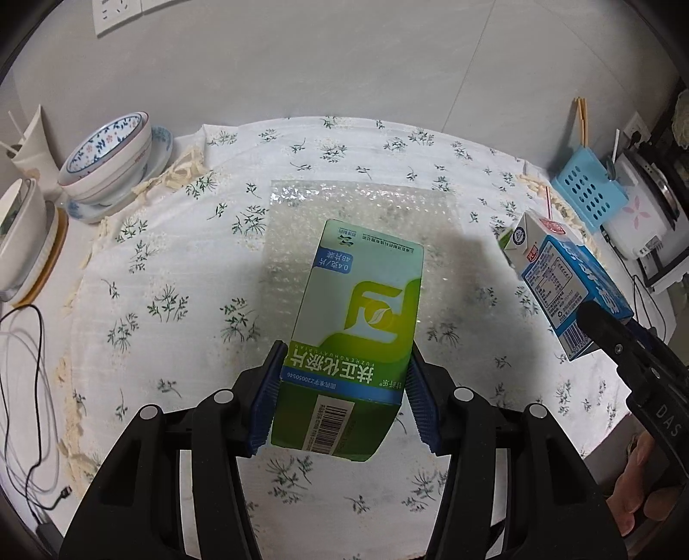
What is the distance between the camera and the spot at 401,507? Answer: 158 mm.
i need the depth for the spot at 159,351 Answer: 189 mm.
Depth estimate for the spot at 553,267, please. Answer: 136 mm.
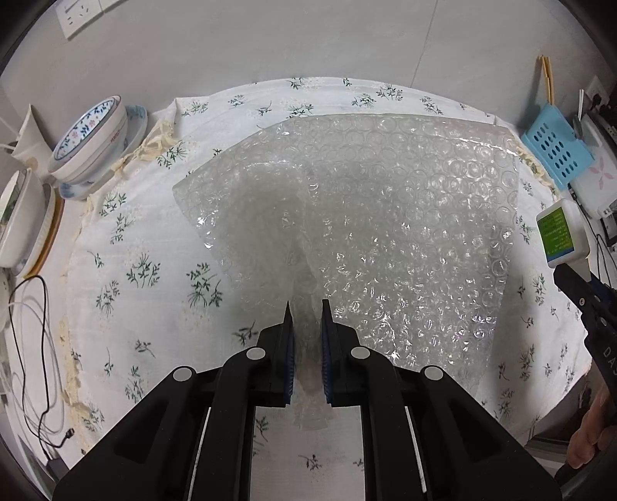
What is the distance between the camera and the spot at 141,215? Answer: 221 mm.
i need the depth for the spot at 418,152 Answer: 139 mm.
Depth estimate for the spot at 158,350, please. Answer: 175 mm.
